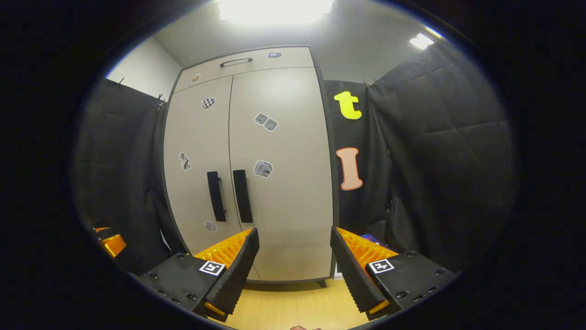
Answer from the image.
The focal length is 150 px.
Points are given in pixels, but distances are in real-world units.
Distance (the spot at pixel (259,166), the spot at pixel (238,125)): 13.2 centimetres
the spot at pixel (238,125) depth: 34.4 centimetres
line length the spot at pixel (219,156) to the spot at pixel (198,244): 35.3 centimetres
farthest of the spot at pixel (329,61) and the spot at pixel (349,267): the spot at pixel (329,61)
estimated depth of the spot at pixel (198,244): 35.3 centimetres
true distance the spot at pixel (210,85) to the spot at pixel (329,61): 120.1 centimetres
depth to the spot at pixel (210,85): 33.5 centimetres
